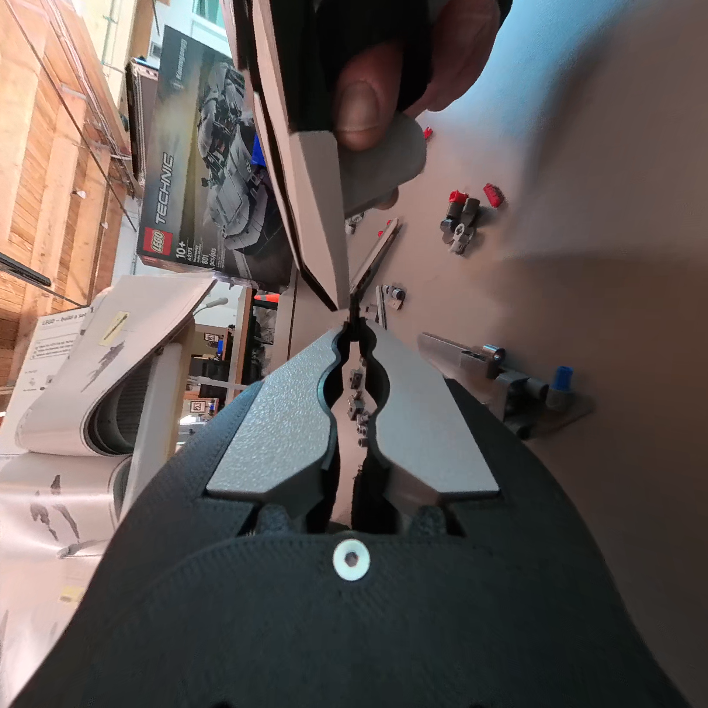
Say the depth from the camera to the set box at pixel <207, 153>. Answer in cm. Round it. 53cm
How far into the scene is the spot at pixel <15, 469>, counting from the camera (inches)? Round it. 13in
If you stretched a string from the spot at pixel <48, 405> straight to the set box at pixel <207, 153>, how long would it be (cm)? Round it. 47cm
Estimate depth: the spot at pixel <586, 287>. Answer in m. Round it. 0.11m
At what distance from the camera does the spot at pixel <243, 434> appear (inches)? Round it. 3in
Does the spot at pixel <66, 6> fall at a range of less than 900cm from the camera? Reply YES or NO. YES
